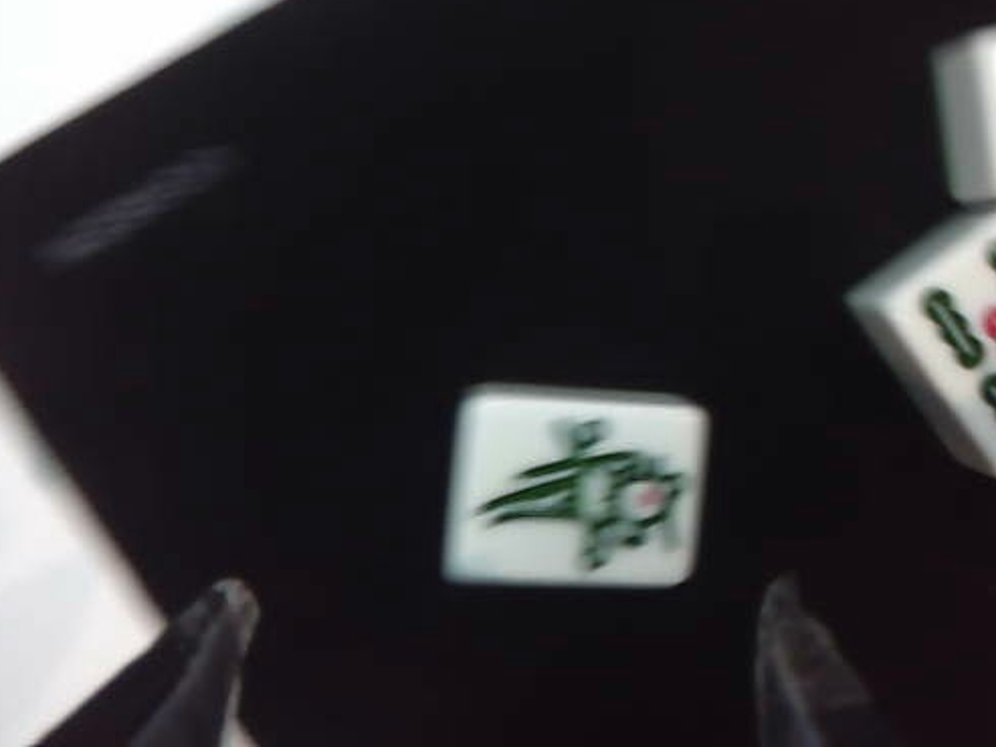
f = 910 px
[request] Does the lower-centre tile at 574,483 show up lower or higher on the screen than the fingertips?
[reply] Higher
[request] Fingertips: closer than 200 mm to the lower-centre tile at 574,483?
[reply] Yes
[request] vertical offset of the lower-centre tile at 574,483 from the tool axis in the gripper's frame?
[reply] 37 mm down
